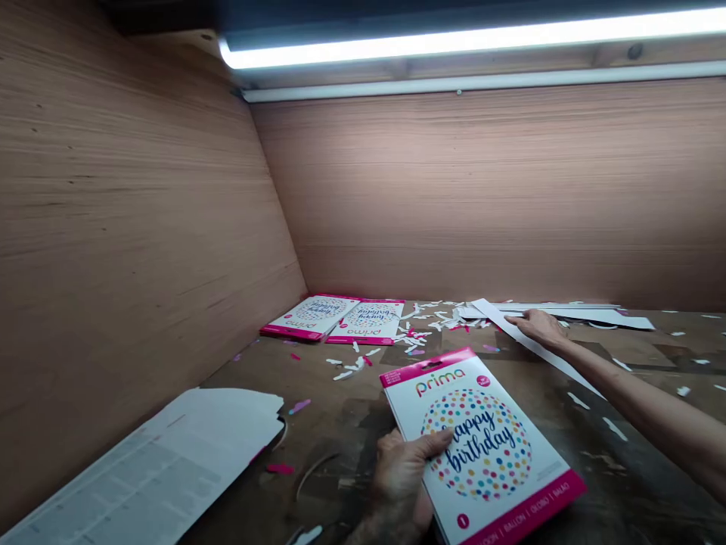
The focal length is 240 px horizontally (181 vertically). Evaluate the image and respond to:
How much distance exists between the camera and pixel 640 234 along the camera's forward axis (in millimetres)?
386

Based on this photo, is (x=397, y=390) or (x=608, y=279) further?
(x=608, y=279)

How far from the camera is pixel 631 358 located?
0.338 metres

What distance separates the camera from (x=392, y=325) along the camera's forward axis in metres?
0.536

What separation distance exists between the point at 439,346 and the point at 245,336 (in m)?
0.387

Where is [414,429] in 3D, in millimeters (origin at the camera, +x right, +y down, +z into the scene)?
(57, 228, 256)

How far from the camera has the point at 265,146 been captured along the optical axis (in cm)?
52.2

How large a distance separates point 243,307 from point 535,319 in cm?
54.1

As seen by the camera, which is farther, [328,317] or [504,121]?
[328,317]

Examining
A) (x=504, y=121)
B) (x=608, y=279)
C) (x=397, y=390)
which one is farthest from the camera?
(x=608, y=279)

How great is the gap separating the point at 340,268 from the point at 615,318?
2.232 ft

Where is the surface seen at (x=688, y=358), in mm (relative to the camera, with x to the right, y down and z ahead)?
(586, 210, 315)

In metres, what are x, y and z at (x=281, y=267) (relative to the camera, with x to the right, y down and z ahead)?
(-0.182, -0.017, 0.611)

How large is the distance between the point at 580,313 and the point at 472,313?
0.259 m

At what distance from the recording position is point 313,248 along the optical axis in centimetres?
63.7

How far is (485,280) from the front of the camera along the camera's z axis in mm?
551

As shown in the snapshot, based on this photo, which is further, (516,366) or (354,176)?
(354,176)

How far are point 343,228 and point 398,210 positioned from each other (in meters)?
0.141

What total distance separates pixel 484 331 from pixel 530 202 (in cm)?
37.1

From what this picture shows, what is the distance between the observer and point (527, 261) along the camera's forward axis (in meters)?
0.487

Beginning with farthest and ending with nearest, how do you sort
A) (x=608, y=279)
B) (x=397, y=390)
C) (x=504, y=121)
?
(x=608, y=279)
(x=504, y=121)
(x=397, y=390)

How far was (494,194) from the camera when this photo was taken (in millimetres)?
434

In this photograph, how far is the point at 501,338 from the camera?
43.8 cm
